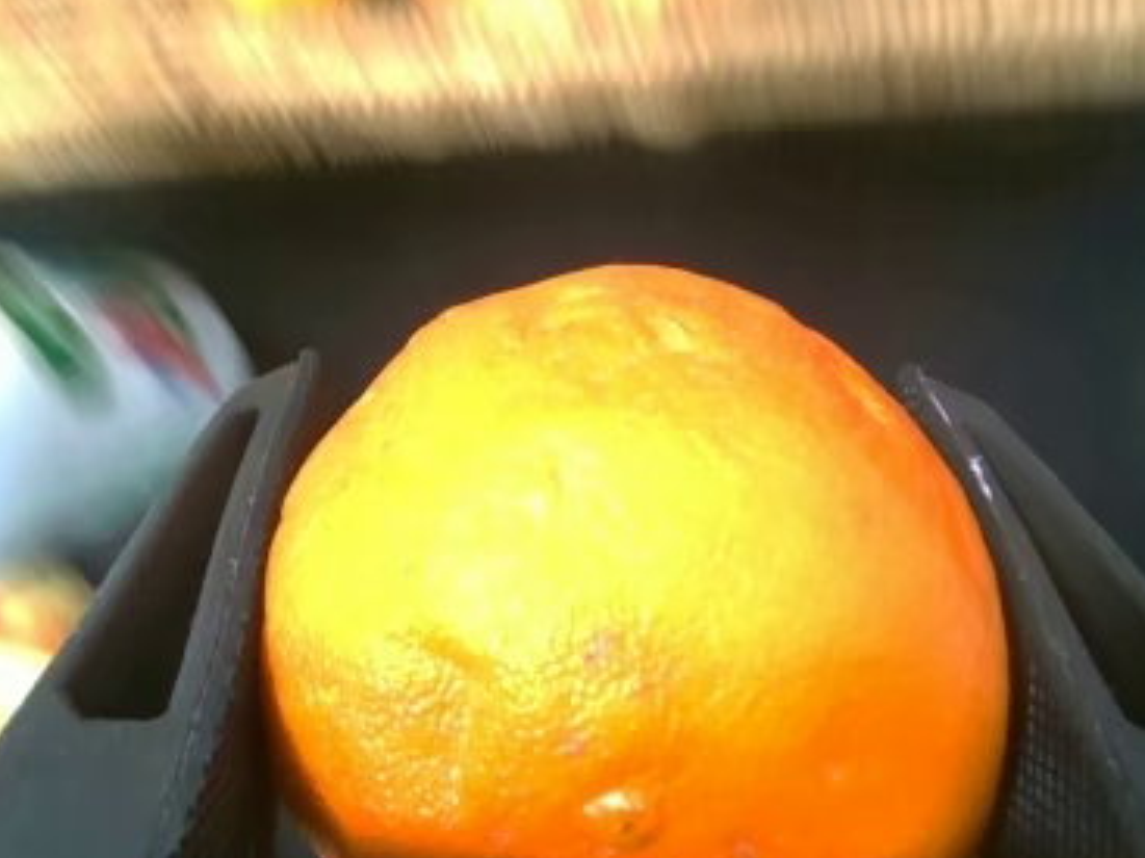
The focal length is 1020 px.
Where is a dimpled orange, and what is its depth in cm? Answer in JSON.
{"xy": [634, 631], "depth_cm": 7.7}
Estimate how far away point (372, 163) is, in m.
0.238
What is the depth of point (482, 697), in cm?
7.8
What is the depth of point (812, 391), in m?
0.093
